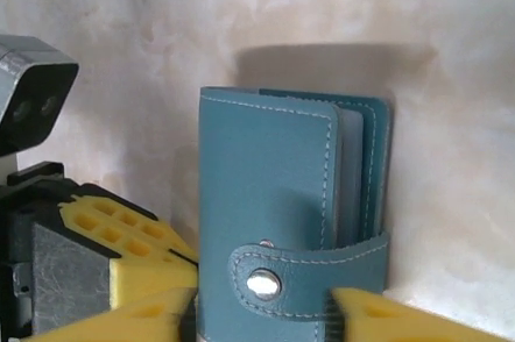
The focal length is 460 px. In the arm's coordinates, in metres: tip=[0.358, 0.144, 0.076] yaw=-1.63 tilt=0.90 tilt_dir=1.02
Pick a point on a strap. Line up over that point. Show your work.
Strap: at (297, 275)
Spot straight below the gripper: (423, 244)
Error right in the picture ≈ -0.017 m
Error up in the picture ≈ -0.005 m
Picture right, in the arm's axes = (cos(yaw), sin(yaw)) = (cos(-1.63), sin(-1.63)) = (-0.059, -0.998)
Picture up, in the arm's axes = (-sin(yaw), cos(yaw)) = (0.998, -0.059)
Move = error right × picture right + error up × picture up = -0.017 × (-0.059, -0.998) + (-0.005) × (0.998, -0.059) = (-0.004, 0.017) m
Goal = tip + move = (0.358, 0.144) + (-0.004, 0.017) = (0.354, 0.161) m
Distance to move = √((-0.004)² + 0.017²) = 0.017 m
Lined up before moving (within 0.02 m)? 0.017 < 0.02, so yes
